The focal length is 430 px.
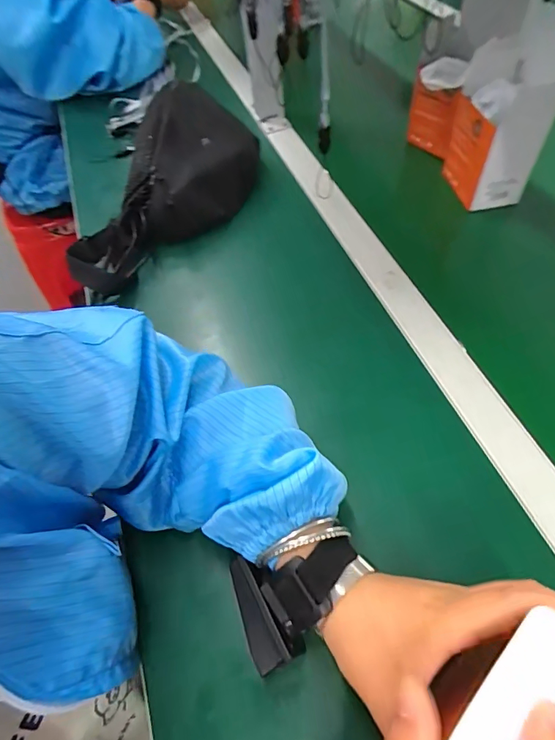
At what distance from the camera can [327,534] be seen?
0.874 ft

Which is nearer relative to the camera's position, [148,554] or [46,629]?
[46,629]

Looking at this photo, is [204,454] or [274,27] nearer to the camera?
[204,454]

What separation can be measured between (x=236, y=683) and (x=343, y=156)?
2.290 feet

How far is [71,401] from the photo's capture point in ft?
0.778

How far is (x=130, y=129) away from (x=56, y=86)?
20.7cm

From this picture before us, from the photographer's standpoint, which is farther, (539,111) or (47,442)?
(539,111)

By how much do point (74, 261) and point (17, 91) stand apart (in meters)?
0.556

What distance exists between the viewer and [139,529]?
324 millimetres

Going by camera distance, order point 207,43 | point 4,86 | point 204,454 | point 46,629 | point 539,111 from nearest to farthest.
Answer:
point 46,629
point 204,454
point 539,111
point 4,86
point 207,43

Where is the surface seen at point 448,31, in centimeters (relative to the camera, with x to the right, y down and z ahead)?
(22.9, -45.4, 57.5)

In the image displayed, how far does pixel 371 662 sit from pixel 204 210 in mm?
480

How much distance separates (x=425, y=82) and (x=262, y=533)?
0.549 metres

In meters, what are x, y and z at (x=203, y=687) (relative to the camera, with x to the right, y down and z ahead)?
(-0.049, 0.213, 0.288)

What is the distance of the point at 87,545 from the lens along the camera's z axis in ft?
0.784

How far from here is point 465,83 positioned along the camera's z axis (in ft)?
1.593

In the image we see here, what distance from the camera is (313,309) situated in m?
0.475

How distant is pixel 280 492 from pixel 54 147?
1.024 metres

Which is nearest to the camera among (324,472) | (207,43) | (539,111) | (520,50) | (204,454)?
(324,472)

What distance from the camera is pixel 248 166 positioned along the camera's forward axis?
1.700 ft

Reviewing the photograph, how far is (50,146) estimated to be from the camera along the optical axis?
0.954 meters

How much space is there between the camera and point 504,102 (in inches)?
17.60

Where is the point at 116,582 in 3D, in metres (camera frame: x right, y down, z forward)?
(-0.098, 0.129, 0.260)
